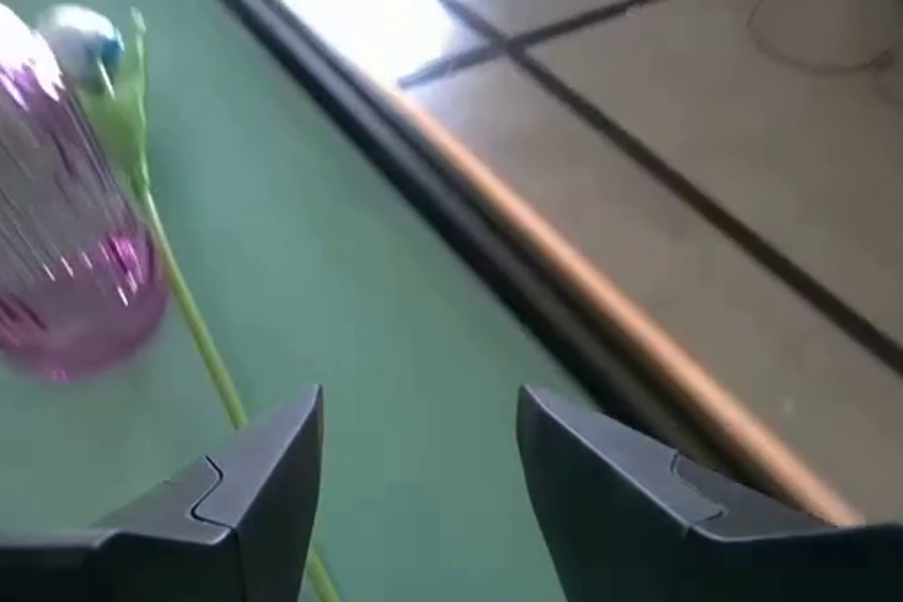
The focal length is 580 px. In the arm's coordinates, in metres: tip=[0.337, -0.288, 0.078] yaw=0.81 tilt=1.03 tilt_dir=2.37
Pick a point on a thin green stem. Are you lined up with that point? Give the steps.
Thin green stem: pixel (204, 345)
Going straight down, the gripper lands at: (409, 537)
Gap right in the picture ~ -0.071 m
Gap up in the picture ~ 0.065 m
Picture right, in the arm's axes = (cos(yaw), sin(yaw)) = (cos(0.81), sin(0.81)) = (0.689, 0.724)
Picture up, in the arm's axes = (-sin(yaw), cos(yaw)) = (-0.724, 0.689)
Move = gap right * picture right + gap up * picture up = -0.071 * (0.689, 0.724) + 0.065 * (-0.724, 0.689) = (-0.096, -0.007) m
Target = tip + move = (0.337, -0.288) + (-0.096, -0.007) = (0.241, -0.295) m
Distance to move = sqrt((-0.096)**2 + (-0.007)**2) = 0.096 m
Lined up (within 0.02 m)? 0.096 >= 0.02, so no
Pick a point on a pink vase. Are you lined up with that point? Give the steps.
Pink vase: pixel (38, 233)
Going straight down, the gripper lands at: (409, 537)
Gap right in the picture ~ -0.103 m
Gap up in the picture ~ 0.058 m
Picture right, in the arm's axes = (cos(yaw), sin(yaw)) = (cos(0.81), sin(0.81)) = (0.689, 0.724)
Picture up, in the arm's axes = (-sin(yaw), cos(yaw)) = (-0.724, 0.689)
Move = gap right * picture right + gap up * picture up = -0.103 * (0.689, 0.724) + 0.058 * (-0.724, 0.689) = (-0.113, -0.035) m
Target = tip + move = (0.337, -0.288) + (-0.113, -0.035) = (0.224, -0.323) m
Distance to move = sqrt((-0.113)**2 + (-0.035)**2) = 0.118 m
Lined up (within 0.02 m)? 0.118 >= 0.02, so no
